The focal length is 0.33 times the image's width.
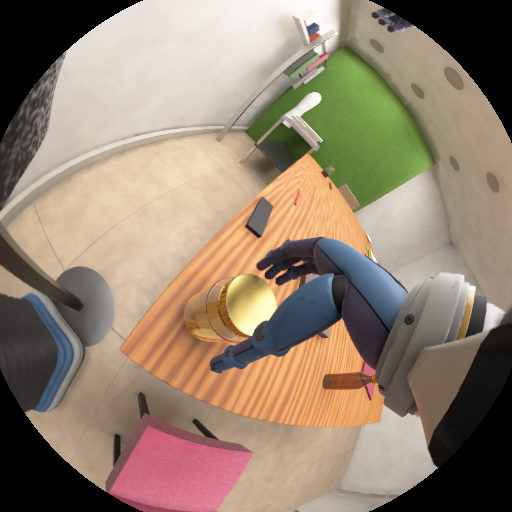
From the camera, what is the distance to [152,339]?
0.19 metres

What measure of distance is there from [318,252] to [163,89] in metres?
1.74

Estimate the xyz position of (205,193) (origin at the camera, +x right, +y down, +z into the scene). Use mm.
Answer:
(-465, -576, 1434)

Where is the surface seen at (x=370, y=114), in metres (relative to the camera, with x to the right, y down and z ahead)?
(1.919, -2.371, 1.631)

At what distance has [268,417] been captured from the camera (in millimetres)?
233

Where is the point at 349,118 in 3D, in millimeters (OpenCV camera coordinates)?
(1577, -2319, 1855)

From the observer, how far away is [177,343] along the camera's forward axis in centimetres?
21.3

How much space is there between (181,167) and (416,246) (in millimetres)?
5264

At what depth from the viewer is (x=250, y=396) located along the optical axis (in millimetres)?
239

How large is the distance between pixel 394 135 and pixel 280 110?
6.852ft

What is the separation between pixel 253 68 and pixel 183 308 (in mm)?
2524

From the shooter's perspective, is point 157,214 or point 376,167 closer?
point 157,214

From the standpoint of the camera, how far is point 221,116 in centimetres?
185.3

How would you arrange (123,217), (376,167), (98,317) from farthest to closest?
(376,167), (123,217), (98,317)

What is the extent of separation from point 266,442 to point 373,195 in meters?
3.85

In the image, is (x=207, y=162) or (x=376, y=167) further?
(x=376, y=167)

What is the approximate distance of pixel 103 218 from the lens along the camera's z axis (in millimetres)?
754

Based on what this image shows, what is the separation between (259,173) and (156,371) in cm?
254.3

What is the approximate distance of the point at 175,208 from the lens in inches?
45.90

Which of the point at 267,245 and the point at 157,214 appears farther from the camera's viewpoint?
the point at 157,214

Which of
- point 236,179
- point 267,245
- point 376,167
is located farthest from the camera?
point 376,167

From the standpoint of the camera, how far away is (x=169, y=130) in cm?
130.2

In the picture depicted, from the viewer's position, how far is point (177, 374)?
0.621 ft
